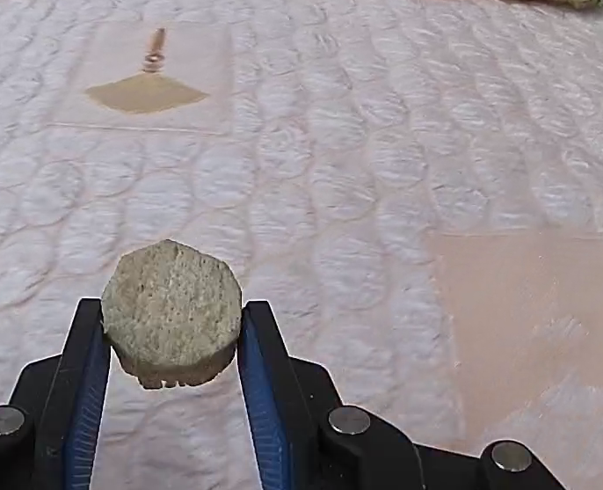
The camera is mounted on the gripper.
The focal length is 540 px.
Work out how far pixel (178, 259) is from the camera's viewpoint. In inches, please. 4.6 inches.
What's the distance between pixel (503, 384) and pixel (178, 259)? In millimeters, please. 133 millimeters.
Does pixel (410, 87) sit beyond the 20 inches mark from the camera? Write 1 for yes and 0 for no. 0
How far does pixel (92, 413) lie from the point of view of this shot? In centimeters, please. 9.2 centimeters.
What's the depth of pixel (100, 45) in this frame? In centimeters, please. 33.9 centimeters.
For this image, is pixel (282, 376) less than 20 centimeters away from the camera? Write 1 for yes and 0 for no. 1
